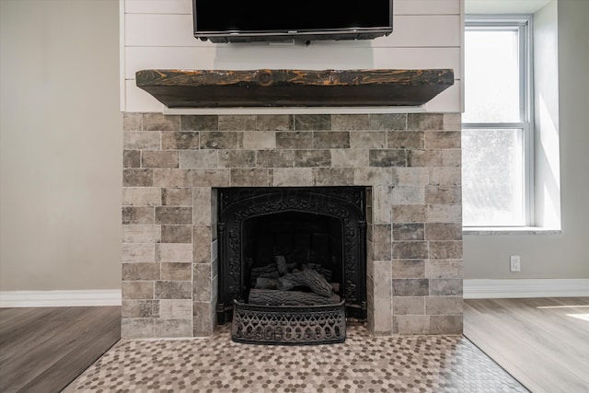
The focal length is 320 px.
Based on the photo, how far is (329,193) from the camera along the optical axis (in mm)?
2031

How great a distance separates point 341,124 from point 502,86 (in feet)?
6.11

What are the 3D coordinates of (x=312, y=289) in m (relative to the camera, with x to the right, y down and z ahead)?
(0.11, 0.59, 2.04)

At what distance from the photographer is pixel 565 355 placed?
172 centimetres

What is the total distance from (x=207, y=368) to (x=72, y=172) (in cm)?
189

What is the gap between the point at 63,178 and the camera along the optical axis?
2.48 meters

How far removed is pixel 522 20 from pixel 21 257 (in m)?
4.59

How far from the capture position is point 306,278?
2.06 m

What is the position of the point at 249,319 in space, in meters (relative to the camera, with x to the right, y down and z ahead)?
(-0.26, 0.73, 1.88)

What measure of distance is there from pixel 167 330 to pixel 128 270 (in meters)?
0.43

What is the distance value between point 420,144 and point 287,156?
0.81 metres

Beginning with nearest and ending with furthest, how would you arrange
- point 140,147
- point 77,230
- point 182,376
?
point 182,376 < point 140,147 < point 77,230

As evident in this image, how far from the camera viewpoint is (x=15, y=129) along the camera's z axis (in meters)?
2.47

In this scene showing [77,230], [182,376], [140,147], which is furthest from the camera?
[77,230]

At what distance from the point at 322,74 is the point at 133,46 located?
1.19 meters

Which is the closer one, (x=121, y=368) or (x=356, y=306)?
(x=121, y=368)

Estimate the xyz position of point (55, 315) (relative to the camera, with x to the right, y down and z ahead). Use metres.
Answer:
(-1.73, 0.86, 2.31)

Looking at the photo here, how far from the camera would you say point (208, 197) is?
1915mm

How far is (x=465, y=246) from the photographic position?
2.65 metres

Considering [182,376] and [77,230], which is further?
[77,230]

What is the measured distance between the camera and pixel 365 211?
206 centimetres

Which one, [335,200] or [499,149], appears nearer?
[335,200]

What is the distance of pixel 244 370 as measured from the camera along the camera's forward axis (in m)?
1.57
